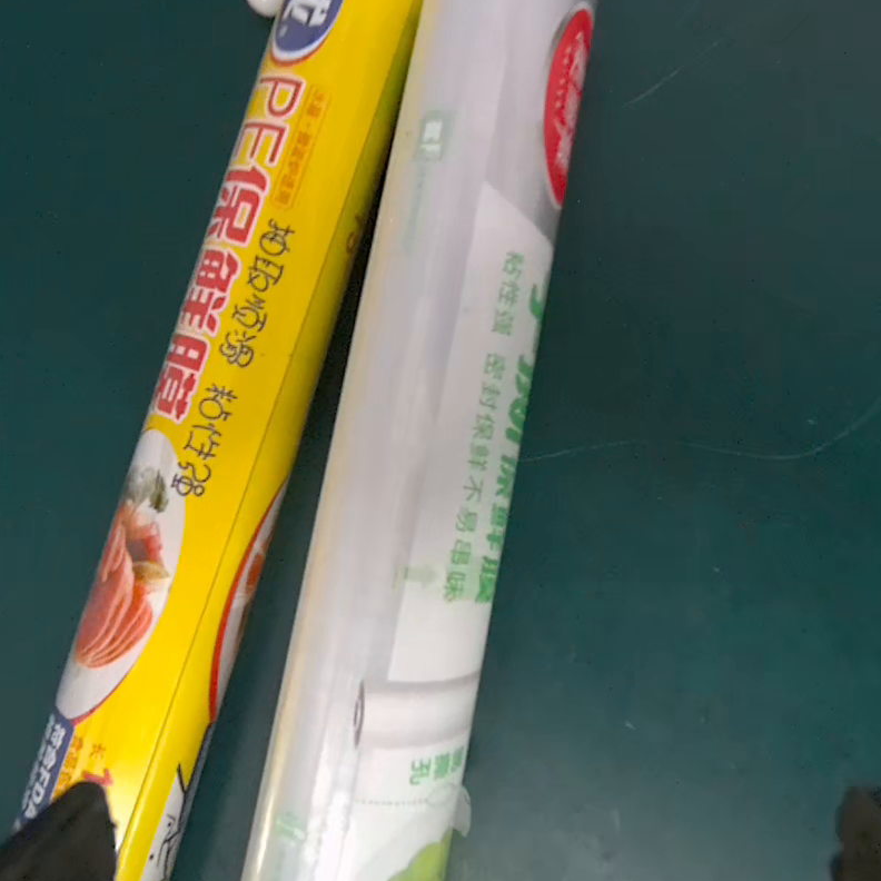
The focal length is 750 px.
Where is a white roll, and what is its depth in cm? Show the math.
Location: (367, 752)
Opposite edges: (324, 489), (506, 526)
Size in pixels = √((506 − 324)² + (526 − 489)²) = 186 px
Real size ≈ 4.5 cm
Distance from the camera = focal length × real size ÷ size in pixels = 750 × 4.5 ÷ 186 = 18.1 cm
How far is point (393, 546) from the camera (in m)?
0.17
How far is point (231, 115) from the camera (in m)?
0.24
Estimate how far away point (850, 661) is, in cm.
20.3
